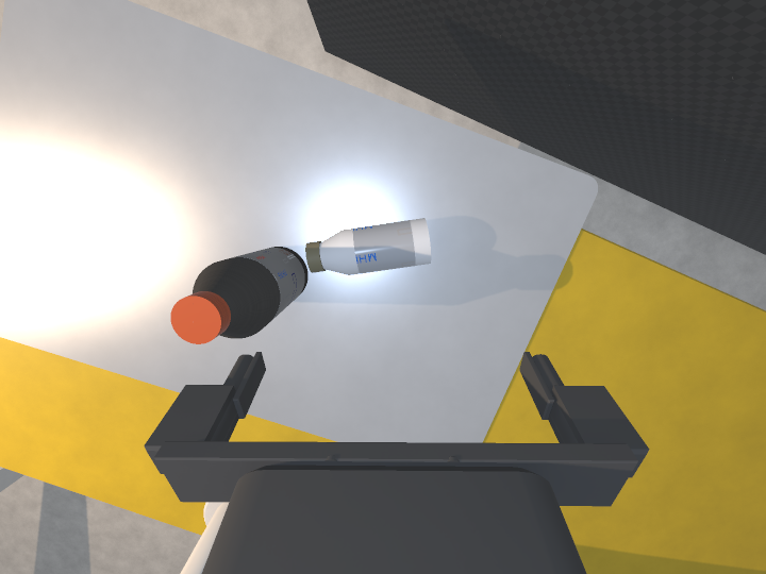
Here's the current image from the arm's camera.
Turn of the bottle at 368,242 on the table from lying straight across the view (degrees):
8
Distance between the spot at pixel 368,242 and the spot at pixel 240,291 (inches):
5
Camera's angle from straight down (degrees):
12
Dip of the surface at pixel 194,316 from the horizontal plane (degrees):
0
